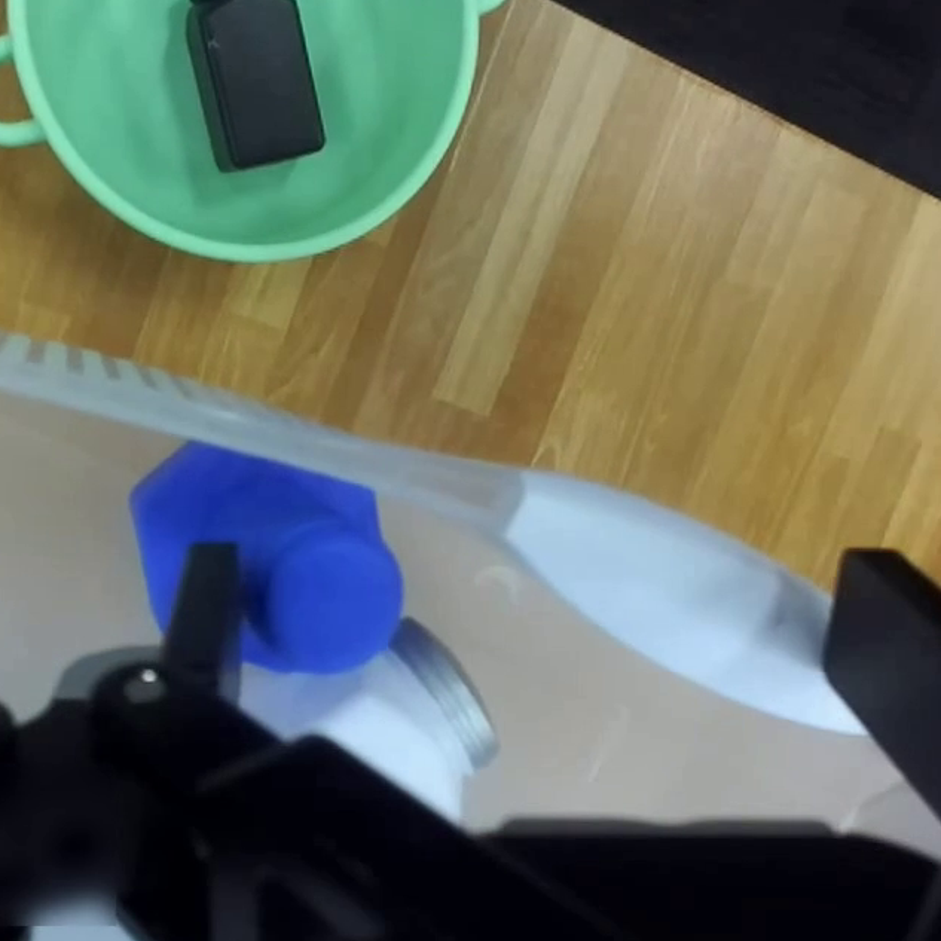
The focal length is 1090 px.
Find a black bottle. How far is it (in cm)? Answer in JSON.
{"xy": [257, 73], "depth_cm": 37.7}
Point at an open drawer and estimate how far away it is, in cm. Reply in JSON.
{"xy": [26, 544], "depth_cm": 20.1}
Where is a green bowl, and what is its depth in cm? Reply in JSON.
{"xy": [100, 73], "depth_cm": 39.9}
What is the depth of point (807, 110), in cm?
136.5
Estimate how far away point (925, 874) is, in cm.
9.1
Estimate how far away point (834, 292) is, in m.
0.50
